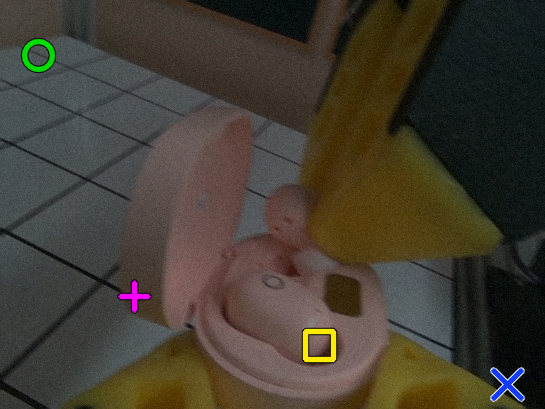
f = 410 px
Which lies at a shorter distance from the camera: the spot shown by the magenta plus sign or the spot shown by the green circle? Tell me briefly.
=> The spot shown by the magenta plus sign is nearer the lens.
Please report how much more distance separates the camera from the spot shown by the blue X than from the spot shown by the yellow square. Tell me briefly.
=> 27.1 centimetres more distance.
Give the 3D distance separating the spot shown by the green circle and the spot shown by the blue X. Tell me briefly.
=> Looks like 73.2 centimetres.
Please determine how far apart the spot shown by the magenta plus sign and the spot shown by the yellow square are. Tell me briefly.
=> Looks like 3.4 centimetres.
